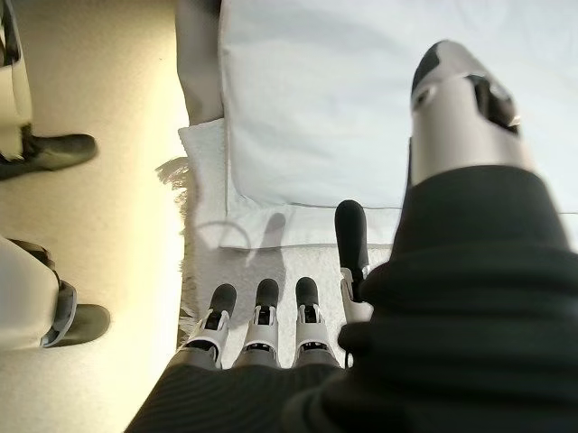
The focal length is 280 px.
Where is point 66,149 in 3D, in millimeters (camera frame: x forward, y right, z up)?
(468, -372, 121)

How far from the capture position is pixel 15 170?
1.489 feet

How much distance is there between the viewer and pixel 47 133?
48.1cm

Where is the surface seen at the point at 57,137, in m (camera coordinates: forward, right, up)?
(0.473, -0.392, 0.143)

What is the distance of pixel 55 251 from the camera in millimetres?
435

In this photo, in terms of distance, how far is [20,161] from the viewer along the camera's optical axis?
0.46 meters

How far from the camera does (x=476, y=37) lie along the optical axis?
0.26 meters

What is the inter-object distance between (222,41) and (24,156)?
428 millimetres

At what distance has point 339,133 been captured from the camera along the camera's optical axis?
234mm

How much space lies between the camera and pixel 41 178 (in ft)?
1.50

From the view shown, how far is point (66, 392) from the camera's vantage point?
0.40 m
